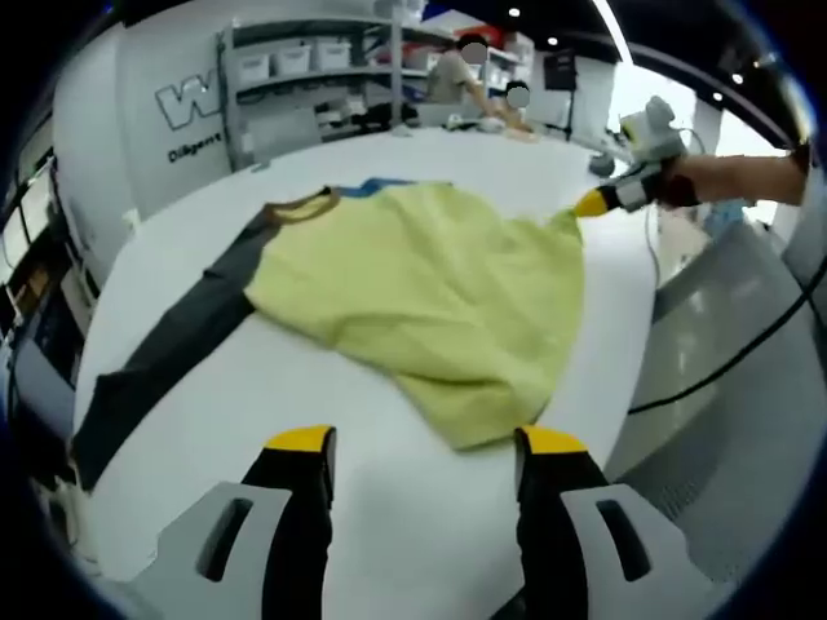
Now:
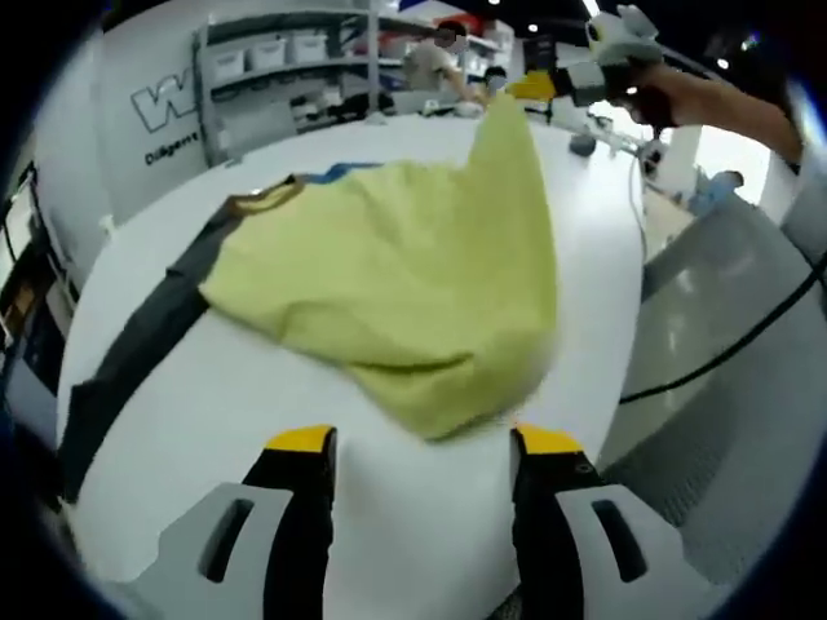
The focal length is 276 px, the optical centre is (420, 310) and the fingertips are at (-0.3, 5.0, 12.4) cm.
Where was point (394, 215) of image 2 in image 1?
[431, 234]
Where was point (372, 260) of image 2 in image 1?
[412, 277]
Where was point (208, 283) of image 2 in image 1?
[252, 288]
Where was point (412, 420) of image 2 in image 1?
[451, 429]
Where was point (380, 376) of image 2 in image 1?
[425, 388]
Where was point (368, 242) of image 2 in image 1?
[407, 259]
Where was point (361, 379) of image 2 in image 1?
[408, 389]
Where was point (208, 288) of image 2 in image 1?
[253, 293]
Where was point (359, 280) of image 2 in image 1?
[405, 295]
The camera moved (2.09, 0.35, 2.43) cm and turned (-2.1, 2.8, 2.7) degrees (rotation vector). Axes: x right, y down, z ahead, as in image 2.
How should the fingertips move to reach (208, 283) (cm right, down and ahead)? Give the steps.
Match in image 1: (252, 288)
Lens distortion: too large to triangulate
Depth ≈ 21.2 cm
Right of the camera ≈ -20.8 cm
Down from the camera ≈ -2.7 cm
From the fingertips = (right, down, depth) − fingertips = (-20.8, -2.7, 21.2) − (-0.3, 5.0, 12.4) = (-20.5, -7.7, 8.8) cm
Is that point where the fingertips would close? no
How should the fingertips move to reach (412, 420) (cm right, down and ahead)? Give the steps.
Match in image 1: (451, 429)
Lens distortion: too large to triangulate
Depth ≈ 14.1 cm
Right of the camera ≈ -0.4 cm
Down from the camera ≈ 5.9 cm
From the fingertips = (right, down, depth) − fingertips = (-0.4, 5.9, 14.1) − (-0.3, 5.0, 12.4) = (-0.1, 0.9, 1.7) cm
Is that point where the fingertips would close? no
